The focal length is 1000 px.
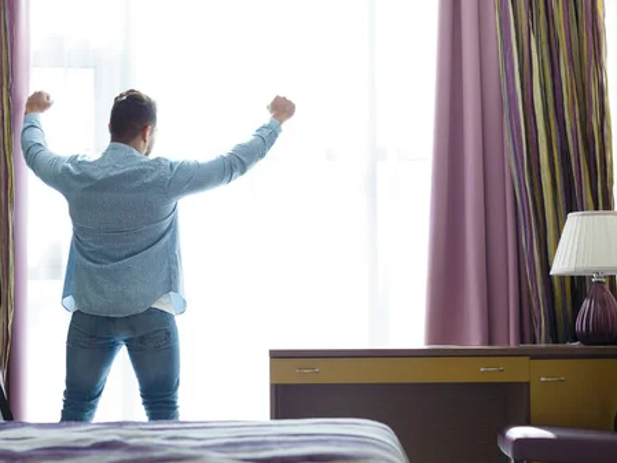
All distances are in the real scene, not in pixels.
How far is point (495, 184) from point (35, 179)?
5.80ft

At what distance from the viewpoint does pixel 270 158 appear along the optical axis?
384cm

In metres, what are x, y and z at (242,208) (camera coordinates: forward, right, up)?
(3.83, -0.25, 0.09)

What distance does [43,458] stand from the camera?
5.63 ft

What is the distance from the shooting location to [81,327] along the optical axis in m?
2.96

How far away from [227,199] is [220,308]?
42 centimetres

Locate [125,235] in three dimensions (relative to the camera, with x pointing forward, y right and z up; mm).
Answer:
(2961, -547, -12)

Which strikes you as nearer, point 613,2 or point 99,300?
point 99,300

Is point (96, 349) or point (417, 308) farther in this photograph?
point (417, 308)

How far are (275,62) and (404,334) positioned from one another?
116cm

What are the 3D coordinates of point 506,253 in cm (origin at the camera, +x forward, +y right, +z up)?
(374, 74, -8)

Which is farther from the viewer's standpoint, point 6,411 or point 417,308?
point 417,308

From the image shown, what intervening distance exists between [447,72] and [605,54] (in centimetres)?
58

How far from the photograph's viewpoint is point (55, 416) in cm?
381

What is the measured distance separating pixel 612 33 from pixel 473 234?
998mm

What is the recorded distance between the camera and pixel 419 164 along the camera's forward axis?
153 inches

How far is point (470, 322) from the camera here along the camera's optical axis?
12.2 ft

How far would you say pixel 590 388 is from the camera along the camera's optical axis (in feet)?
10.7

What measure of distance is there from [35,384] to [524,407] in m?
1.83

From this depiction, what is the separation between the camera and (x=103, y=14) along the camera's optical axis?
385 centimetres

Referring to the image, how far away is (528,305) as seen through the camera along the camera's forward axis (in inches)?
146
